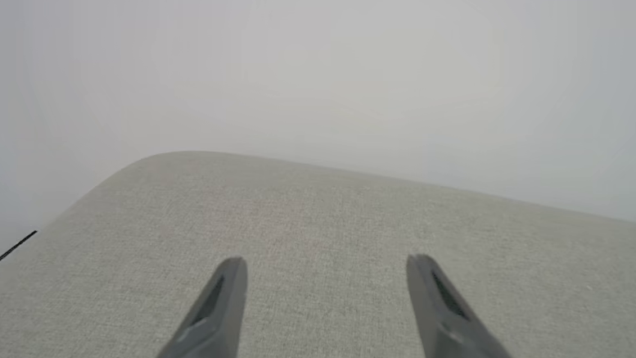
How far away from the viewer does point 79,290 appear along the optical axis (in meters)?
0.276

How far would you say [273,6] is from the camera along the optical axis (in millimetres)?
547

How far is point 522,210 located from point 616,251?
9.3cm

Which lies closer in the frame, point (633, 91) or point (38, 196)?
point (633, 91)

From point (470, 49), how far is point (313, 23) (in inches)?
8.34

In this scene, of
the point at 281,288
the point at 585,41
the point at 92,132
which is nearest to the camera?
the point at 281,288

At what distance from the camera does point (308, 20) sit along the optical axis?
549mm

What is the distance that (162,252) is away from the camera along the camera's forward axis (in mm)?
316

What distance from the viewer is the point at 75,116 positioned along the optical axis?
66.4cm

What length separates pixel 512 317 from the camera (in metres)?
0.270

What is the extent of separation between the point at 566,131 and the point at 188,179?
1.708ft

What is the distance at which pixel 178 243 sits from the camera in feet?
1.071

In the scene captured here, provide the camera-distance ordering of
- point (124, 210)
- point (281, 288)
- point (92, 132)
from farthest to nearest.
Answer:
point (92, 132), point (124, 210), point (281, 288)

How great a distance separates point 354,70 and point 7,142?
0.619 m

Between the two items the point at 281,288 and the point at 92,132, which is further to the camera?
the point at 92,132

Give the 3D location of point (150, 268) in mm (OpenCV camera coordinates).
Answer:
(-125, 66, 297)

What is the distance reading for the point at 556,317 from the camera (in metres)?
0.274

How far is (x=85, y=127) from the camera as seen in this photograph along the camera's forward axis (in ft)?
2.205

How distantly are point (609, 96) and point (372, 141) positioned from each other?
1.091 ft

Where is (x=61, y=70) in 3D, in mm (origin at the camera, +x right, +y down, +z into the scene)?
(-396, -168, 632)

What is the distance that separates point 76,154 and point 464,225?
65.0cm

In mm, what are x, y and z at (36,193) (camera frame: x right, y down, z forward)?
(-532, 27, 758)

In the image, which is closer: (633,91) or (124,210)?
(124,210)
